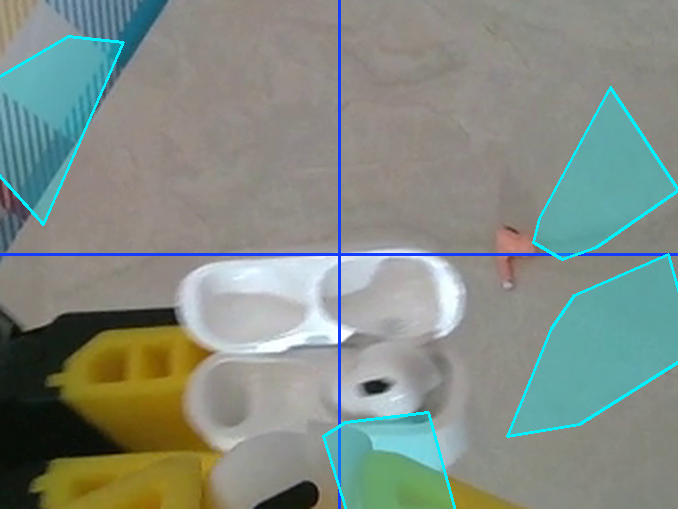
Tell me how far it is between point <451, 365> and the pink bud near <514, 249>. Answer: 26.9 cm
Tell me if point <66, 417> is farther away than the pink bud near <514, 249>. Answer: no
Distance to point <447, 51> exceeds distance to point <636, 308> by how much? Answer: 12.3 cm
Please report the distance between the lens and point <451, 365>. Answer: 16.6 cm
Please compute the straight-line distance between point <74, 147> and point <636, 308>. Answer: 54.1 cm
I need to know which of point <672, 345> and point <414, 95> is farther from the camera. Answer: point <414, 95>
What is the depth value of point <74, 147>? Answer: 74.2 cm
